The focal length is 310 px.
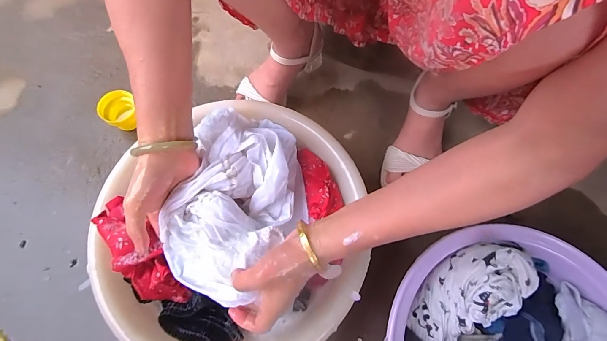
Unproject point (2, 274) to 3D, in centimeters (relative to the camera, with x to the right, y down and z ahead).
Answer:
(-44.7, 15.4, 46.7)

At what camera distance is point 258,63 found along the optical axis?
0.615 meters

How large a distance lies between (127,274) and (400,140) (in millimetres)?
428

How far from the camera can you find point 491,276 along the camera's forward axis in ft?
1.214

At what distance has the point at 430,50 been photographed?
0.237 m

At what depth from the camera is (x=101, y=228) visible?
36.8 centimetres

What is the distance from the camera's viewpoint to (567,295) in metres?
0.407

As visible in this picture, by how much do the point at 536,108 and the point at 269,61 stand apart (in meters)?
0.410

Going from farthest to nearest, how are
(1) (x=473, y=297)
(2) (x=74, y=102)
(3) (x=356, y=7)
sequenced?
(2) (x=74, y=102)
(3) (x=356, y=7)
(1) (x=473, y=297)

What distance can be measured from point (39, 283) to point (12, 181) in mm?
182

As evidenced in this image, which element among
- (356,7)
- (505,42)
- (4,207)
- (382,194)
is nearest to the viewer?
(505,42)

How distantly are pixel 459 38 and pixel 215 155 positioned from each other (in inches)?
10.65

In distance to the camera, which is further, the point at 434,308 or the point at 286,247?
the point at 434,308

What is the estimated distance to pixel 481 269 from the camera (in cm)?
37.7

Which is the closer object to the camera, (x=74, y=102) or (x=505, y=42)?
(x=505, y=42)

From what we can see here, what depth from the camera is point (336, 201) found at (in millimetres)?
412

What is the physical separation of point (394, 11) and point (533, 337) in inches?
16.31

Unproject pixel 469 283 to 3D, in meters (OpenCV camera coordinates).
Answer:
(0.202, 0.138, 0.382)

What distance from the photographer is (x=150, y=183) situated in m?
0.322

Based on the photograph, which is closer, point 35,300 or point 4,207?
point 35,300

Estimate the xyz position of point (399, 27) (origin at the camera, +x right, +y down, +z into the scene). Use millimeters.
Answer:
(86, -127, 279)

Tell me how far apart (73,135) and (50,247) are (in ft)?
0.634

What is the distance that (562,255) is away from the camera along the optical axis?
0.405 meters
